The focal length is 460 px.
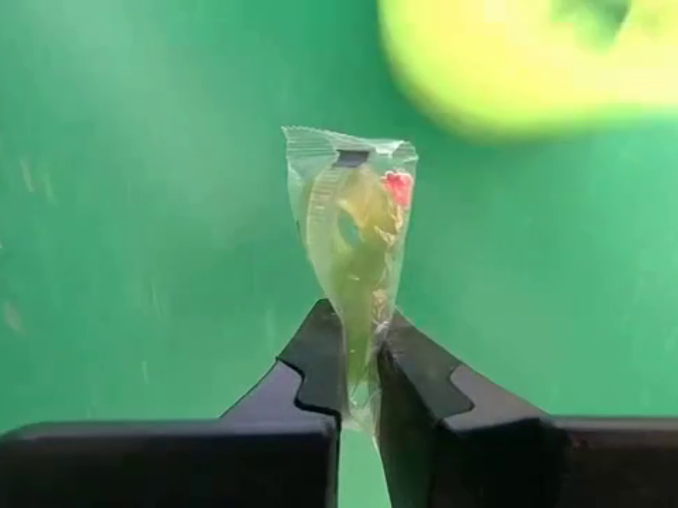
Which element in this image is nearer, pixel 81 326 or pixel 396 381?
pixel 396 381

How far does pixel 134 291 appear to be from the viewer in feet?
0.654

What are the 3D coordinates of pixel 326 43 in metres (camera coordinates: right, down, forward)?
(-0.005, -0.092, 0.199)

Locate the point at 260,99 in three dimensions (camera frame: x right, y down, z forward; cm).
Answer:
(-3.4, -6.7, 19.8)

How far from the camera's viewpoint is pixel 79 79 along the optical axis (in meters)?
0.194

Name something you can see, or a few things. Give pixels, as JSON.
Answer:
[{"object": "clear pale candy", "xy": [353, 212]}]

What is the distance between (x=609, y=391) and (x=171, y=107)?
0.234 meters

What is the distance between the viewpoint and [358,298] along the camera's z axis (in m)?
0.095

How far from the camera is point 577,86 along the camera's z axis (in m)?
0.200

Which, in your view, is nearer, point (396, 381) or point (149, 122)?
point (396, 381)

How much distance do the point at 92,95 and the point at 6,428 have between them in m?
0.154

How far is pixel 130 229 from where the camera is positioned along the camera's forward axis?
0.198 meters

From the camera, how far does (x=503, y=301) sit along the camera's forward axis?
208mm

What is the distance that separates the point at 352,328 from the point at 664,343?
0.188 meters

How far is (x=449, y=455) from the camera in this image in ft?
0.183

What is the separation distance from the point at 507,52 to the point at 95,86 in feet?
0.584

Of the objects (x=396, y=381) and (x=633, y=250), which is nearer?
(x=396, y=381)

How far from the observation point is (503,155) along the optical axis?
0.205 metres
